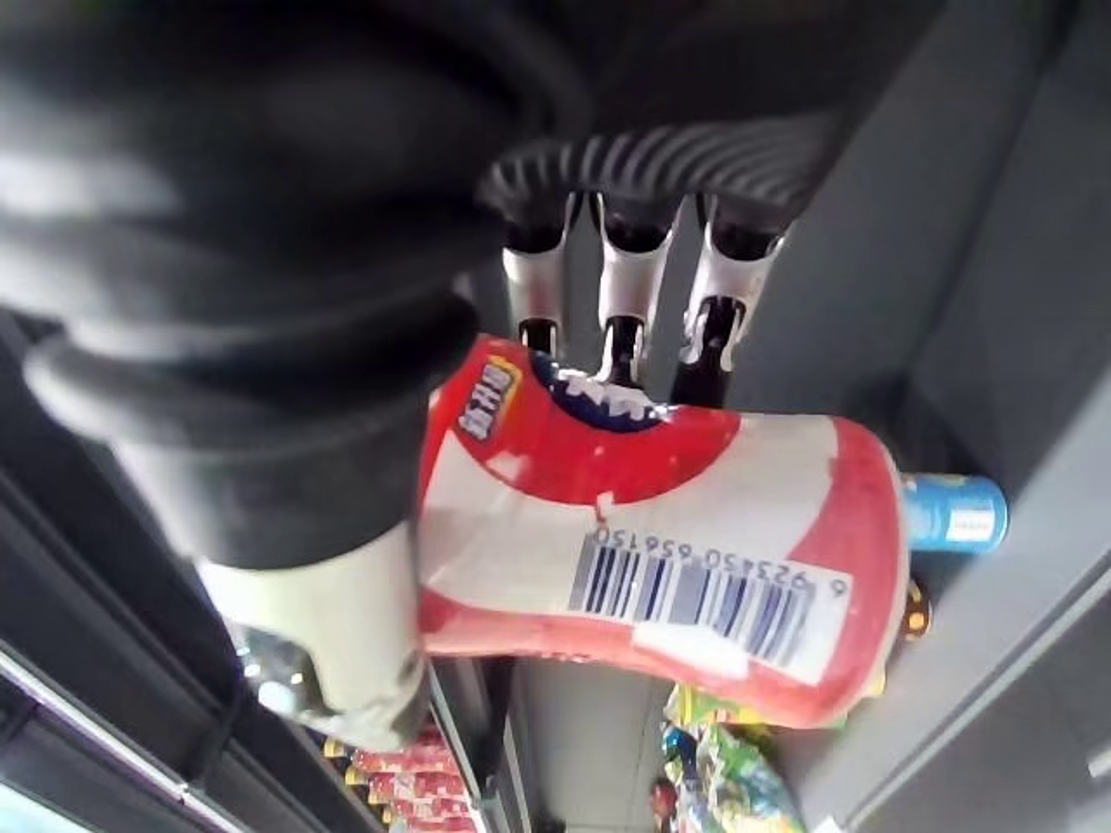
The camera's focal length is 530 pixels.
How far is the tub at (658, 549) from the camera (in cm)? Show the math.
True span ≈ 5.1 cm
Endpoints: (634, 671), (687, 407)
Apparent span = √((687 − 634)² + (671 − 407)²) = 269 px
Distance from the camera = focal length × true span ÷ apparent span = 530 × 5.1 ÷ 269 = 10.0 cm
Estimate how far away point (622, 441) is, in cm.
10.1
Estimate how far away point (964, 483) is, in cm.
43.1
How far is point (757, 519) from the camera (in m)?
0.10
